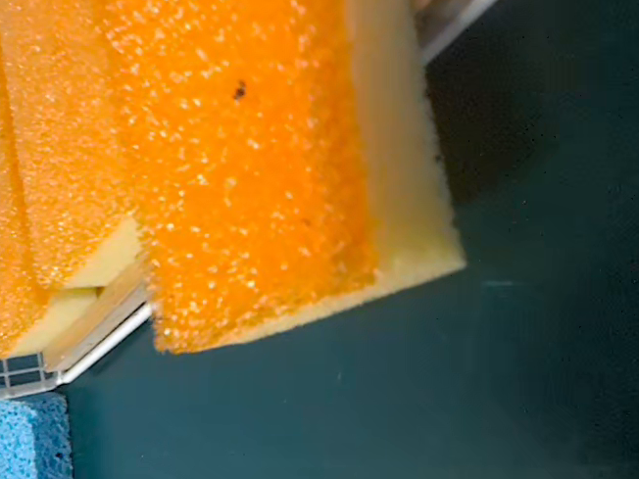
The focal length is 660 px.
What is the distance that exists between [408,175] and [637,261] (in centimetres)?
3.5

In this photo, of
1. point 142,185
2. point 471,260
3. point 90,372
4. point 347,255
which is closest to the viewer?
point 347,255

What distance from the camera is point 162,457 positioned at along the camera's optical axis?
0.212 metres

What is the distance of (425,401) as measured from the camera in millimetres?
126

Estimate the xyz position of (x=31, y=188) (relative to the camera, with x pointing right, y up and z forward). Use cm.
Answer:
(-8.2, 1.4, 19.4)

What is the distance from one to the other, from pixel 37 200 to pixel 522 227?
0.140 metres

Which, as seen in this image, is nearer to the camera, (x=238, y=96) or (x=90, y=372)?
(x=238, y=96)

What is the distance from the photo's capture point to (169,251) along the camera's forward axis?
13.0 cm

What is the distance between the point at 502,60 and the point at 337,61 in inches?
1.26

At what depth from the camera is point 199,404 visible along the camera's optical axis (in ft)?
0.629

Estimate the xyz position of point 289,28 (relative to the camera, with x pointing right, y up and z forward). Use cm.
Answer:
(-0.4, 2.9, 9.8)

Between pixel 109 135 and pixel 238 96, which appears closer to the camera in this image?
pixel 238 96

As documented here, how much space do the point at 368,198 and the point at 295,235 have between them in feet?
0.044

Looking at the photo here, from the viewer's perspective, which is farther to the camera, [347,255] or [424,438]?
[424,438]

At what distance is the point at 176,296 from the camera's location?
12.9 centimetres

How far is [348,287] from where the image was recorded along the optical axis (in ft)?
0.305

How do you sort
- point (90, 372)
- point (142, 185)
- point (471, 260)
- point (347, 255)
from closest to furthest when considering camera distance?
point (347, 255) < point (471, 260) < point (142, 185) < point (90, 372)

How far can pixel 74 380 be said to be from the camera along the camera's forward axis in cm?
26.4

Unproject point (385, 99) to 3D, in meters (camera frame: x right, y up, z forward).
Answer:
(0.010, 0.019, 0.097)

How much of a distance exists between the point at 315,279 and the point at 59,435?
21.6 centimetres

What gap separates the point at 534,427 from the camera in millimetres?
108

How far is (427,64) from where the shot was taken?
0.396 feet
